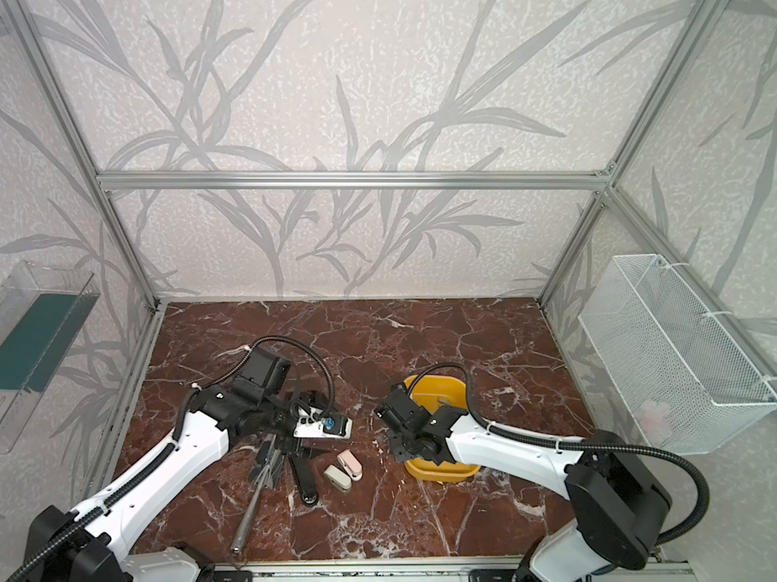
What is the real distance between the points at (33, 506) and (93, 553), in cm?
54.4
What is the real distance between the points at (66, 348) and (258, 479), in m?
0.451
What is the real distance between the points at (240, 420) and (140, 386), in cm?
61.8
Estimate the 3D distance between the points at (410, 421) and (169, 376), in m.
0.668
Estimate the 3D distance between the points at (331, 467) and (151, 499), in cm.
48.5
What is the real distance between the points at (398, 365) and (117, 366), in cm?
74.7
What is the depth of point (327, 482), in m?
0.883
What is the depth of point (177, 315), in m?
1.205
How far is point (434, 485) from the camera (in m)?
0.890
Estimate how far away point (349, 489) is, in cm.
86.7
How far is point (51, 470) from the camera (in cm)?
84.3
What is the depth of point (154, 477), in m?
0.466
